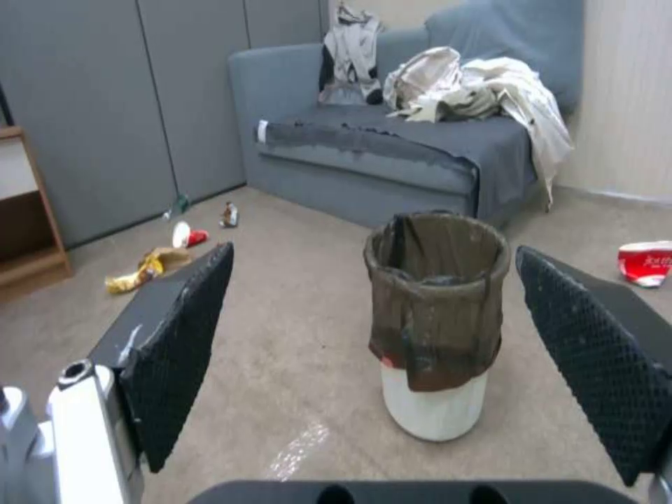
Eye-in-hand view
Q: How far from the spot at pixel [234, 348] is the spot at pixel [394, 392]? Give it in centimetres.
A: 44.6 centimetres
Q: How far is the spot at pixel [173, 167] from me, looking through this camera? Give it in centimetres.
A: 179.0 centimetres
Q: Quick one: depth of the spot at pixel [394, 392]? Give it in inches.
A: 24.5 inches
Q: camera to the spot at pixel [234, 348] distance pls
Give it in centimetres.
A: 87.6 centimetres
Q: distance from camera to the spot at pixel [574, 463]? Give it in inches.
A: 21.7 inches
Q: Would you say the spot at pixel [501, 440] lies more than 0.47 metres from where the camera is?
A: Yes
